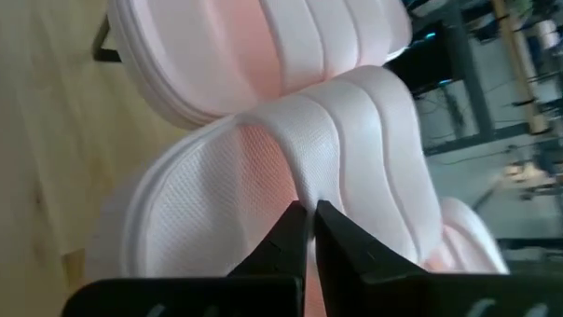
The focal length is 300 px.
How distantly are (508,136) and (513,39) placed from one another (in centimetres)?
78.1

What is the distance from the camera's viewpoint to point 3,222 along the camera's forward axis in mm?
197

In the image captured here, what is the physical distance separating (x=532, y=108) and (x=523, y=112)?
0.223ft

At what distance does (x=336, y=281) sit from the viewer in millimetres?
73

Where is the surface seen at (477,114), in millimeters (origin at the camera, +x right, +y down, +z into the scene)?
(1677, -378, 2545)

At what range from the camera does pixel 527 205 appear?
3.829 m

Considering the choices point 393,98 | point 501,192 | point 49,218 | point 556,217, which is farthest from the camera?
point 501,192

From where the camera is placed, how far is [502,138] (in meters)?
2.553

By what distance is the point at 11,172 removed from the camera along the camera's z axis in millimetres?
205

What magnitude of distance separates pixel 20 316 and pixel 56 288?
0.072 ft

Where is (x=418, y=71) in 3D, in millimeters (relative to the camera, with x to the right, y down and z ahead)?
(1148, -732, 2522)

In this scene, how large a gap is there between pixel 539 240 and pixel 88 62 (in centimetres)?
410.3

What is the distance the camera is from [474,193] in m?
3.172

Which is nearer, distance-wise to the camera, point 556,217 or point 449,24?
point 449,24

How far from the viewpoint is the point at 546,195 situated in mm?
3394

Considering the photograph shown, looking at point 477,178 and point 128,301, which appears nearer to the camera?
point 128,301

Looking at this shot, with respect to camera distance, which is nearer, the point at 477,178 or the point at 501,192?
the point at 477,178

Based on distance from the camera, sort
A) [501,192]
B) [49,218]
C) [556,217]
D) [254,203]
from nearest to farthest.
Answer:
[254,203], [49,218], [556,217], [501,192]

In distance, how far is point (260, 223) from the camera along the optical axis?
11.7 centimetres

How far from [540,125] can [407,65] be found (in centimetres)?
113.1

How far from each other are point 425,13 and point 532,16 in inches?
31.22

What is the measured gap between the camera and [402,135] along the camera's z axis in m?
0.148

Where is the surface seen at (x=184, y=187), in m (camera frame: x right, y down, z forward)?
(-0.031, 0.009, 0.097)
